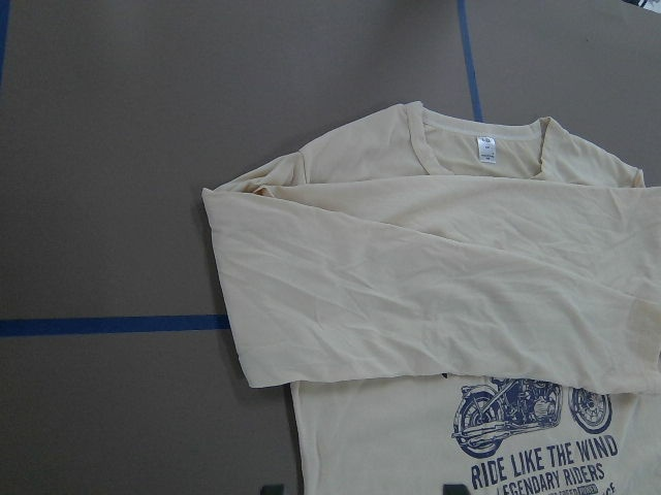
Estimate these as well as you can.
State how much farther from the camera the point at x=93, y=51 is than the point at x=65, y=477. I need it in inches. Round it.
3
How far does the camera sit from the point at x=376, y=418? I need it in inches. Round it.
14
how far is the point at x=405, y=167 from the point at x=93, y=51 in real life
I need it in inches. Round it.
10
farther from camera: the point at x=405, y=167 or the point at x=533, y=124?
point at x=533, y=124
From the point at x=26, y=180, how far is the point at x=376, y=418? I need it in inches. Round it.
11
